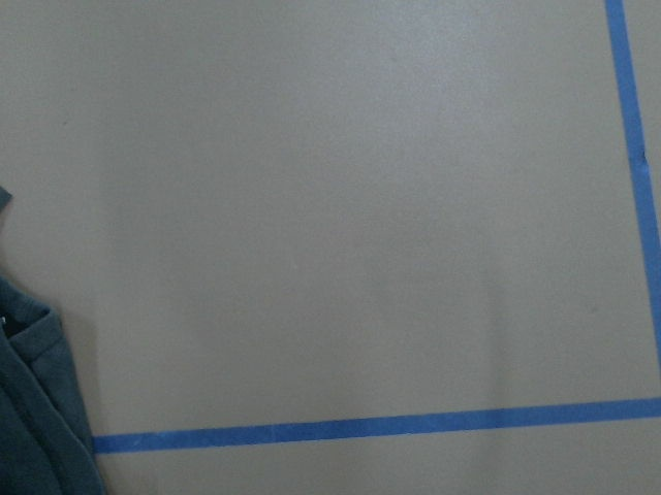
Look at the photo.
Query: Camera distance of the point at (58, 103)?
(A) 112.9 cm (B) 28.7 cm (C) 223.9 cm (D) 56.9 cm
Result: B
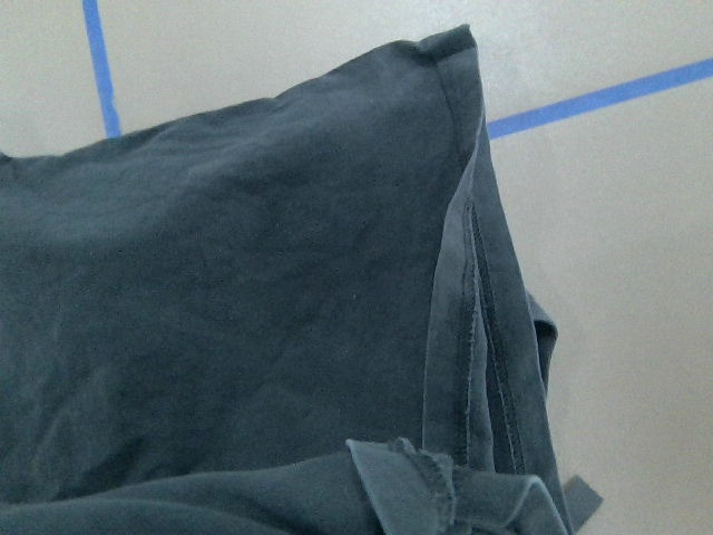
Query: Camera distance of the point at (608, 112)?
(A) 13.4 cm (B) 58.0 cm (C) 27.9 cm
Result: C
